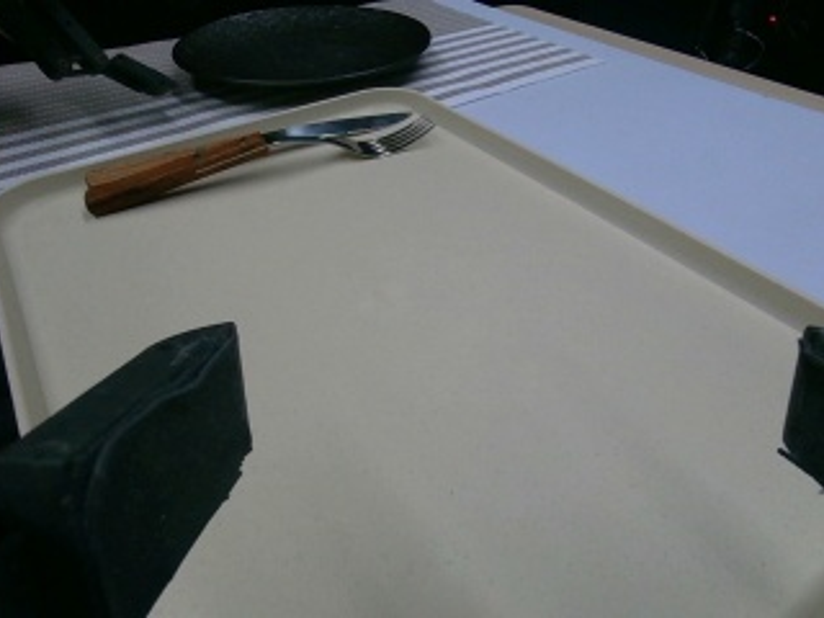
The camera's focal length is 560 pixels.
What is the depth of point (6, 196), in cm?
29.5
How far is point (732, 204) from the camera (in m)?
0.310
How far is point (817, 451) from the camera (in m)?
0.081
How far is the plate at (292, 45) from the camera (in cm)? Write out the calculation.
Real size ≈ 20.8 cm
Edges: (173, 46), (426, 46)
Size in pixels = 426 - 173 = 253 px
Distance from the camera = focal length × real size / size in pixels = 560 × 20.8 / 253 = 46.0 cm
